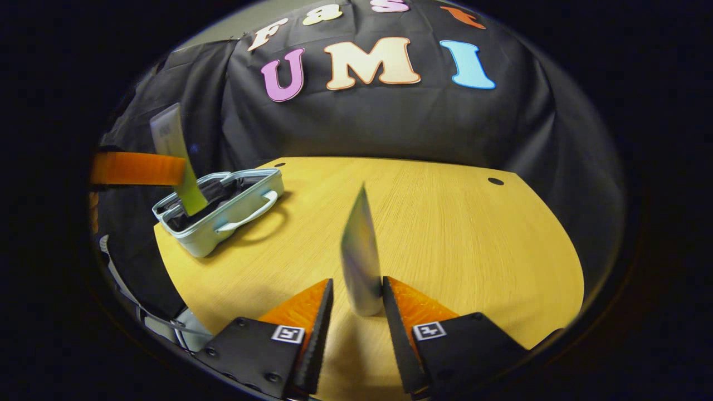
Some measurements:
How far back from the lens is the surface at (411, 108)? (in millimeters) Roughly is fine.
The surface at (411, 108) is at a depth of 560 millimetres.

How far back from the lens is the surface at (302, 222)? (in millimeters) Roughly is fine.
The surface at (302, 222) is at a depth of 355 millimetres.

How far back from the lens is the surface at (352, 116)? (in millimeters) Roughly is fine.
The surface at (352, 116) is at a depth of 642 millimetres.

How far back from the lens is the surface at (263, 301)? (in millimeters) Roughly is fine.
The surface at (263, 301) is at a depth of 186 millimetres.

